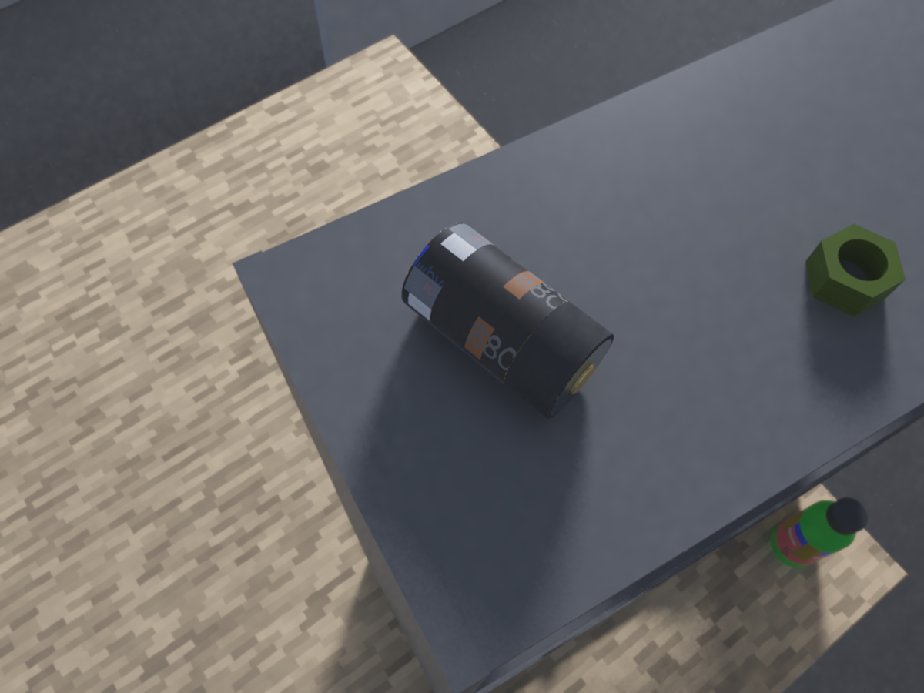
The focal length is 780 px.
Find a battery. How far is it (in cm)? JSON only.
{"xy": [505, 318], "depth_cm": 23.2}
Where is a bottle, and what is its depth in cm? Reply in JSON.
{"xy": [818, 531], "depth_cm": 69.1}
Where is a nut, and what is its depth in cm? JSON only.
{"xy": [865, 257], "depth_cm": 27.4}
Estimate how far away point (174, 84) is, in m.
2.027
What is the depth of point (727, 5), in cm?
219.6
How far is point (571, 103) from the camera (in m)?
2.025
